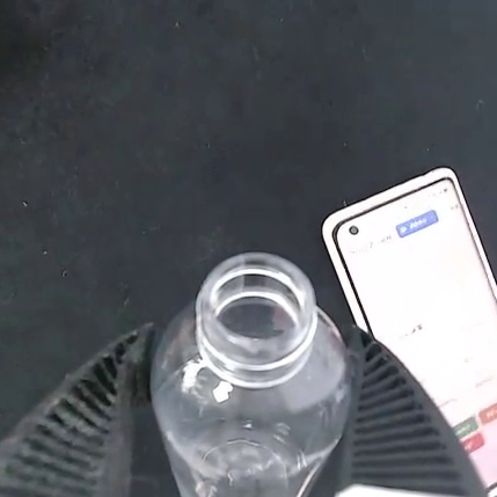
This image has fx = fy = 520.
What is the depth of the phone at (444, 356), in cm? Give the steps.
Physical span ≈ 16.1 cm
Edge pixels: (384, 192), (496, 494)
Apparent span = sqrt((496 - 384)^2 + (494 - 192)^2) = 322 px
Distance = focal length * physical span / apparent span = 520 * 16.1 / 322 = 26.0 cm
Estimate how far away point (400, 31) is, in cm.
25.6
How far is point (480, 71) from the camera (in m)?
0.265
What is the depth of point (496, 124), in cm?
26.6
